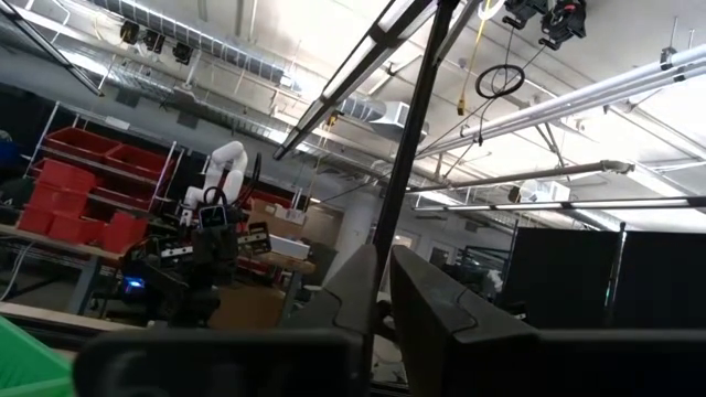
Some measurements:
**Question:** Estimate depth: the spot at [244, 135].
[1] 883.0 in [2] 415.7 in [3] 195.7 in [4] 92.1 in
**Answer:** [3] 195.7 in

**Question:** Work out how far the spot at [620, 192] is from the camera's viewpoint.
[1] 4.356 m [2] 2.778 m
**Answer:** [1] 4.356 m

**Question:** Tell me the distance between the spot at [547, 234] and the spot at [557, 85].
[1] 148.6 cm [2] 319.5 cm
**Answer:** [1] 148.6 cm

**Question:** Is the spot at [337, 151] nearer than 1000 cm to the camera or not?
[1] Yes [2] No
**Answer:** [1] Yes

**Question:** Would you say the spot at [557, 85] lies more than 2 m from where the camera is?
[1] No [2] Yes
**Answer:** [2] Yes

